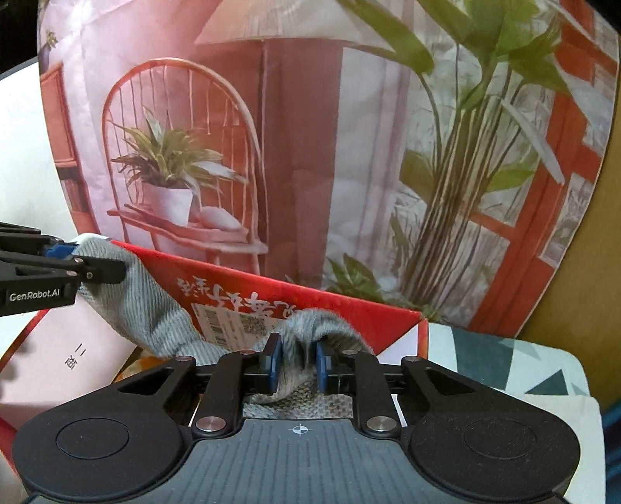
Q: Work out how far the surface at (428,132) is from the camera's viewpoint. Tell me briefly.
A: Estimated at 31.5 centimetres.
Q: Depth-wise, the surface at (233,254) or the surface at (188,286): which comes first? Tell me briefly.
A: The surface at (188,286) is nearer the lens.
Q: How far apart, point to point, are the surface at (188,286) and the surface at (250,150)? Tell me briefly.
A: Somewhere around 26.6 centimetres.
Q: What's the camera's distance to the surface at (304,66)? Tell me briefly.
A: The surface at (304,66) sits about 31.5 centimetres away.
